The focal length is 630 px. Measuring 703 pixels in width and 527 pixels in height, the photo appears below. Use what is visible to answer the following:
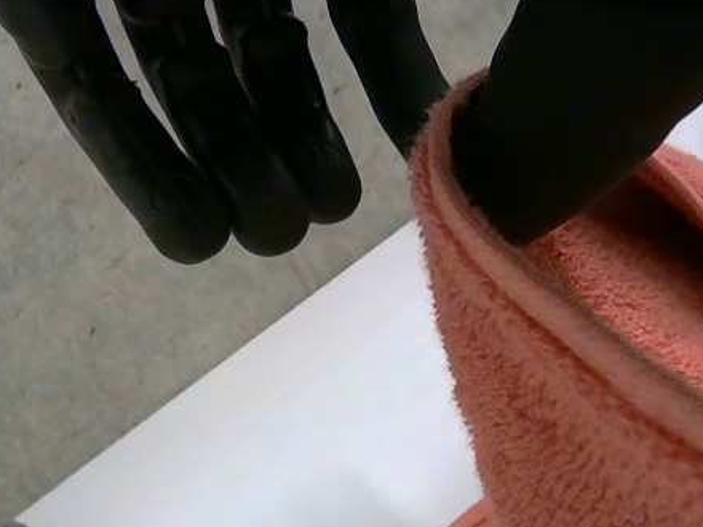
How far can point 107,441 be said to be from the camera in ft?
1.944

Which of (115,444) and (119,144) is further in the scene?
(115,444)

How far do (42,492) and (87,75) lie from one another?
0.574 m

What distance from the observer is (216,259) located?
62.8 cm

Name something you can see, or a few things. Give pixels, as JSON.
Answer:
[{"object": "towel", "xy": [627, 433]}]

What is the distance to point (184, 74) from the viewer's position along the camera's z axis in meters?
0.121

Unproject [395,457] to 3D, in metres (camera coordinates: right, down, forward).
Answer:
(0.026, 0.113, 0.367)

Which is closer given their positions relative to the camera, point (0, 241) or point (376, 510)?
point (376, 510)

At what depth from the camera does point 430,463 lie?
34.6 cm

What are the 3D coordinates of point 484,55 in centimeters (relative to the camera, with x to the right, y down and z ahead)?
(16.3, -25.6, 76.9)

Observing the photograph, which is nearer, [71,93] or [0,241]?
[71,93]

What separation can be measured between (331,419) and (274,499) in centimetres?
7.0

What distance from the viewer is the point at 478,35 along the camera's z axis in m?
0.764

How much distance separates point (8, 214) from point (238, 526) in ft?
1.136

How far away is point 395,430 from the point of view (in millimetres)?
388

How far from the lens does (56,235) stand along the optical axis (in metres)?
0.557

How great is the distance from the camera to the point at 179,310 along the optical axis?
614 millimetres

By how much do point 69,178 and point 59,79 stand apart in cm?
49.3
